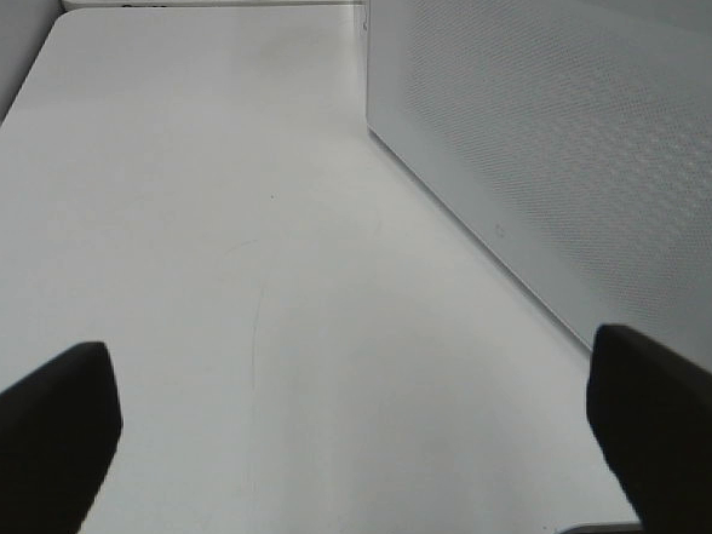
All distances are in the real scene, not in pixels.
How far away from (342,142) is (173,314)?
0.220 m

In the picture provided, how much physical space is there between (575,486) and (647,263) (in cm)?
13.6

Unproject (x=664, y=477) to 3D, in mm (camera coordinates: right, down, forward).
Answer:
(50, 34, 100)

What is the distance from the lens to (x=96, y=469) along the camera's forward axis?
0.113 m

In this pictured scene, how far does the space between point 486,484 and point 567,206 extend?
17.1 cm

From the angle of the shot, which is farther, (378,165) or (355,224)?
(378,165)

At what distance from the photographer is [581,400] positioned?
1.272ft

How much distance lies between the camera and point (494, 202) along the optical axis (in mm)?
426

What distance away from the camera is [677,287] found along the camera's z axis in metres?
0.314

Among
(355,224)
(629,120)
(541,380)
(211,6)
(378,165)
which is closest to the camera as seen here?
(629,120)

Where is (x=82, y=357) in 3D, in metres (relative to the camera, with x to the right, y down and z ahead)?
(-0.049, 0.016, 0.109)

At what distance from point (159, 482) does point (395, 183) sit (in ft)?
0.952

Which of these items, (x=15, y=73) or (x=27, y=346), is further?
(x=15, y=73)

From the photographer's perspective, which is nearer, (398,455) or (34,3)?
(398,455)

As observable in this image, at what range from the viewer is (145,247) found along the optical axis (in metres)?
0.468

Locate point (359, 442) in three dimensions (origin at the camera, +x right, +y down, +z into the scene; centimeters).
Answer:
(0.2, 10.7, 37.1)

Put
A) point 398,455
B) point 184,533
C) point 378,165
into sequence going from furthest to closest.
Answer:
point 378,165 > point 398,455 > point 184,533

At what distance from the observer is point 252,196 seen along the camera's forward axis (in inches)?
19.75

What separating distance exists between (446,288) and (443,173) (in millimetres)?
94

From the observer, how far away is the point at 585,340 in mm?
406

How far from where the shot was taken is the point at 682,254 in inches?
11.93

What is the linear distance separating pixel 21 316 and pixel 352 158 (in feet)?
0.944

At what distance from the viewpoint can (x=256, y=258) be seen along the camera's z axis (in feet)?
1.511
